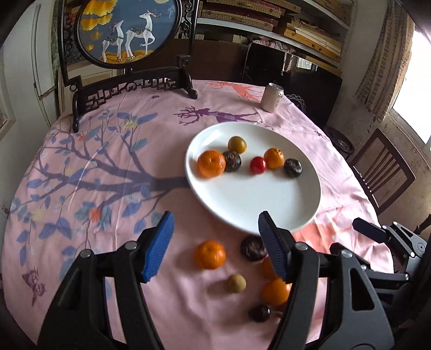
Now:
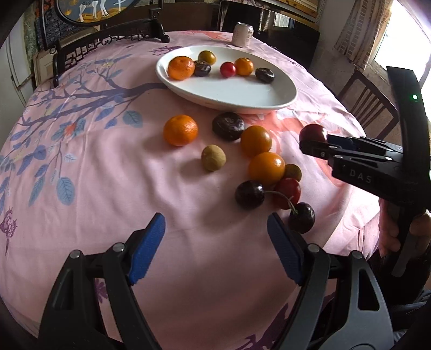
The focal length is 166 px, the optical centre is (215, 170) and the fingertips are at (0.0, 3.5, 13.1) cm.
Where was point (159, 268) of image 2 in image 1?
out of view
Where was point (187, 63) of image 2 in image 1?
[218, 162]
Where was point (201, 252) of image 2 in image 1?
[219, 345]
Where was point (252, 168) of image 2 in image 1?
[264, 293]
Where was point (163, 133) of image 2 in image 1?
[194, 257]
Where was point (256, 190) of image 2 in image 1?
[264, 313]
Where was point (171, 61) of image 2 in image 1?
[201, 156]
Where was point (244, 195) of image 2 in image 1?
[255, 316]
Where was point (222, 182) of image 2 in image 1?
[240, 301]
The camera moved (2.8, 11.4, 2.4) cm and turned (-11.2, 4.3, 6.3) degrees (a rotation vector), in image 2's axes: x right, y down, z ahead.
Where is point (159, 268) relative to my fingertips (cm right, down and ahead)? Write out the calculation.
In image 1: out of view, so can't triangulate
Depth ≈ 11.4 cm
Right of the camera ≈ -4.6 cm
Down from the camera ≈ 8.0 cm
From the fingertips = (right, down, depth) − fingertips = (-4.6, 8.0, 11.4) − (0.0, 3.5, 13.1) = (-4.6, 4.5, -1.7) cm
Between the fingers? no
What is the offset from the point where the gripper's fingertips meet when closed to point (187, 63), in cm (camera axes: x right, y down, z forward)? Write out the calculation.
In image 1: (218, 162)
Lens distortion: too large to triangulate
Depth ≈ 22.6 cm
Right of the camera ≈ -4.5 cm
Down from the camera ≈ -17.5 cm
From the fingertips = (right, down, depth) − fingertips = (-4.5, -17.5, 22.6) − (0.0, 3.5, 13.1) = (-4.5, -21.0, 9.5) cm
Between the fingers? no
